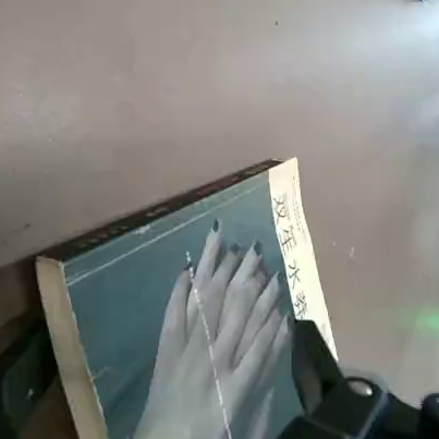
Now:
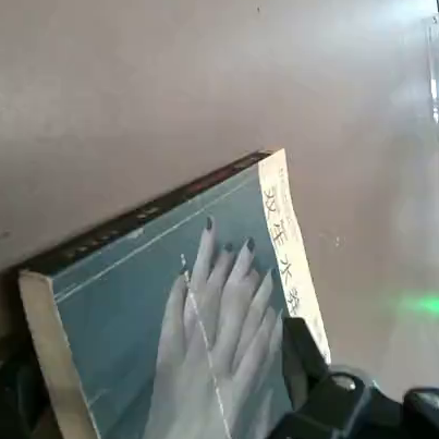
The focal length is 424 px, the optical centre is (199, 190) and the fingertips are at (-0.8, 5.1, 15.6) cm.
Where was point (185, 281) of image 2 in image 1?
[189, 277]
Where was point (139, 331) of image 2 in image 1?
[143, 319]
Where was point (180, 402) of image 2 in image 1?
[179, 389]
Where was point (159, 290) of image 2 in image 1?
[164, 282]
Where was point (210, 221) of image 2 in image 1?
[217, 223]
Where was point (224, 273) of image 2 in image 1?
[229, 273]
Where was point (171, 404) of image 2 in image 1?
[170, 390]
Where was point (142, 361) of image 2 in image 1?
[144, 347]
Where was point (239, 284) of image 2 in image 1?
[243, 285]
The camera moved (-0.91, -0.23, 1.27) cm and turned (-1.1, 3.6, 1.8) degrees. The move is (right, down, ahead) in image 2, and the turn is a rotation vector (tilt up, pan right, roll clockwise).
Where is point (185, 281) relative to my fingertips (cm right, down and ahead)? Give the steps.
Match in image 1: (189, 277)
Lens distortion: small
Corrected for the turn = (189, 277) rotated by (1.1, -3.6, -1.8) degrees = (165, 270)
Shift in x = 165 - 185 = -20 px
Pixels from centre = 165 - 199 = -34 px
Depth = (focal length * move right - pixels from centre * move ahead) / shift = (424 * (-0.91) - (-34) * 1.27) / (-20) = (-385.84 - (-43.18)) / (-20) = -342.66 / (-20) = 17.1 cm
Right of the camera = (x - centre x) * depth / focal length = (185 - 199) * 17.1 / 424 = -0.6 cm
Down from the camera = (y - centre y) * depth / focal length = (281 - 190) * 17.1 / 424 = 3.7 cm
Offset = (right, down, depth) - fingertips = (-0.6, 3.7, 17.1) - (-0.8, 5.1, 15.6) = (0.2, -1.4, 1.5) cm
If I closed now, would that point be between the fingertips? no
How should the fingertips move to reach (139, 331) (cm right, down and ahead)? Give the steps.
Match in image 1: (143, 319)
Lens distortion: small
Corrected for the turn = (143, 319) rotated by (1.1, -3.6, -1.8) degrees = (120, 314)
Shift in x = 120 - 139 = -19 px
Pixels from centre = 120 - 199 = -79 px
Depth = (focal length * move right - pixels from centre * move ahead) / shift = (424 * (-0.91) - (-79) * 1.27) / (-19) = (-385.84 - (-100.33)) / (-19) = -285.51 / (-19) = 15.0 cm
Right of the camera = (x - centre x) * depth / focal length = (139 - 199) * 15.0 / 424 = -2.1 cm
Down from the camera = (y - centre y) * depth / focal length = (331 - 190) * 15.0 / 424 = 5.0 cm
Offset = (right, down, depth) - fingertips = (-2.1, 5.0, 15.0) - (-0.8, 5.1, 15.6) = (-1.3, -0.1, -0.6) cm
If I closed now, would that point be between the fingertips? yes
